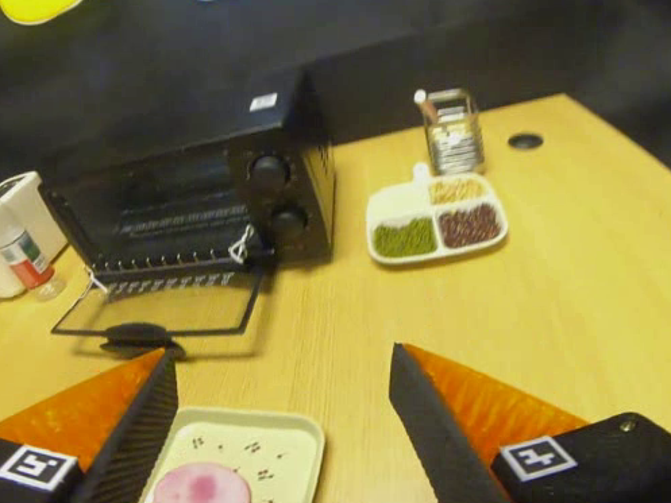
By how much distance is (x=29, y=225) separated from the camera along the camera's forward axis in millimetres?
609

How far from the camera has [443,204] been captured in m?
0.514

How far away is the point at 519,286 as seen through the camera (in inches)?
15.52

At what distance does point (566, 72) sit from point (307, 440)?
73.1 cm

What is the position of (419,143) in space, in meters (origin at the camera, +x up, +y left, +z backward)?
(0.199, -0.143, -0.691)

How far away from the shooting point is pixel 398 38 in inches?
23.38

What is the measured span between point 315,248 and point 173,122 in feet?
0.862

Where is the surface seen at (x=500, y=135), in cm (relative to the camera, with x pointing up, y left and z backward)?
(20.0, -27.2, -64.2)

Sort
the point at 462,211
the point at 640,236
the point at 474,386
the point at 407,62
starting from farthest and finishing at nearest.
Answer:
the point at 407,62 → the point at 462,211 → the point at 640,236 → the point at 474,386

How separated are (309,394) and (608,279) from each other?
0.977 ft

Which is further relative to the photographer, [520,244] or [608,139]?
[608,139]

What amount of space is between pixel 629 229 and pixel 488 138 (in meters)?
0.320

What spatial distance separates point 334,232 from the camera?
1.804 feet

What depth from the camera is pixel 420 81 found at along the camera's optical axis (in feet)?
2.107

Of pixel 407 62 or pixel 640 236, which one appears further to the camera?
pixel 407 62

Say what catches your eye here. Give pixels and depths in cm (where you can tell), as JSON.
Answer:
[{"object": "wire utensil holder", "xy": [451, 131]}, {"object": "black electric oven", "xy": [205, 194], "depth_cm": 61.3}, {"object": "white toaster", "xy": [34, 213], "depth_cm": 62.6}, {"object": "cream square plate", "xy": [280, 451], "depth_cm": 30.7}]

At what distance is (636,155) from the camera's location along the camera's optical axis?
498mm

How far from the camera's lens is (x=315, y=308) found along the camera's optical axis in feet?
1.474
